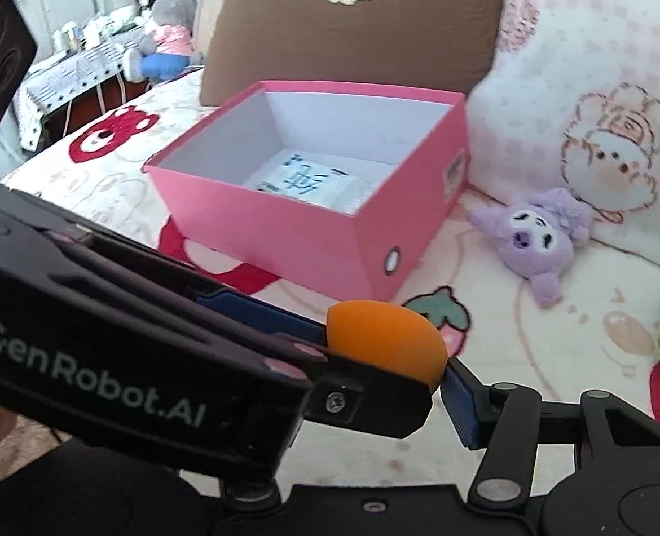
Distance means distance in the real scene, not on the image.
Quick check: how far is point 584,363 from point 448,5? Answer in a sentence.
It's about 40.1 centimetres.
Distance from point 447,226 to point 351,114? Answer in a sentence.
The distance is about 17.0 centimetres.
How far would I have to move to get from point 216,62 to point 429,532 in a straight line? Answer in a sentence.
It comes to 81.1 centimetres.
does point 429,532 sit further than 2.9 centimetres away from the lens
Yes
the depth at point 584,363? Answer in a sentence.
I'd estimate 24.7 centimetres.
please estimate depth for point 92,51
Answer in a sentence.
It's 110.9 centimetres away.
How much farther away does point 216,62 sit than point 448,5? Tell me briefly.
30.3 centimetres.
